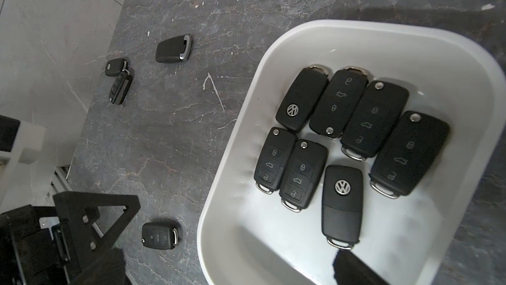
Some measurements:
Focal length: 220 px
How far back from the lens is the silver-trimmed car key at (411, 148)? In millimetres, please. Reply in plain English.
Looking through the camera, the silver-trimmed car key at (411, 148) is about 172 mm away.
What left-right and up-down translation of the end effector aligns it with the white scratch at (208, 77), leaving depth alone? In millimetres, please. Reply in plain English.
The end effector points straight at the white scratch at (208, 77) after shifting 39 mm to the left and 13 mm up.
what's the forward distance to the white scratch at (208, 77) from the fingertips along the approach axis
In millimetres, please. Reply in plain English.
Counting only the direction the gripper points, the white scratch at (208, 77) is ahead of the jaw tips by 271 mm.
In the wrist view, how should the gripper be shifted to sit in line with the silver-trimmed car key at (411, 148)? In millimetres, please. Reply in plain English.
Centering the claw on the silver-trimmed car key at (411, 148) means moving it 143 mm to the right and 2 mm up.
